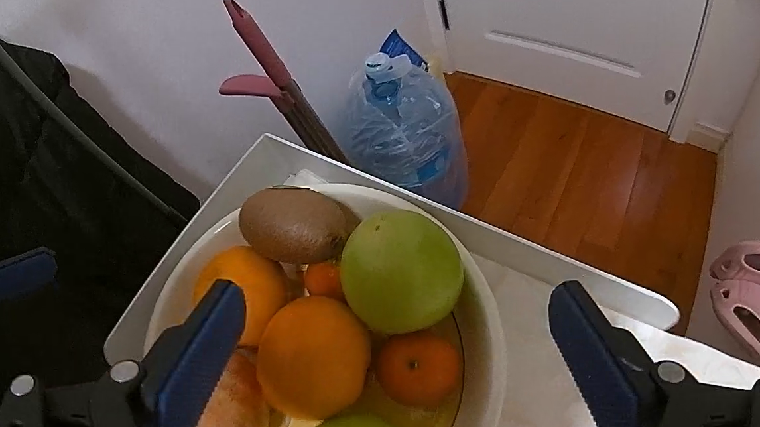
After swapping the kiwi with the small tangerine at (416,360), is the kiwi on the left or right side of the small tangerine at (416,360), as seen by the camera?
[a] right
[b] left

a

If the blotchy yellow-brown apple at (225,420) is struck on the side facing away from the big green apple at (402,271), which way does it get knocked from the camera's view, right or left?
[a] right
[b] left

a

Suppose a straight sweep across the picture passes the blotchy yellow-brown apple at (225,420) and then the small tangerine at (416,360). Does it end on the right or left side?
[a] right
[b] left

a

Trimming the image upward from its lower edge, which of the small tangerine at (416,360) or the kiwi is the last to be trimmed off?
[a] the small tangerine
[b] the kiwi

b

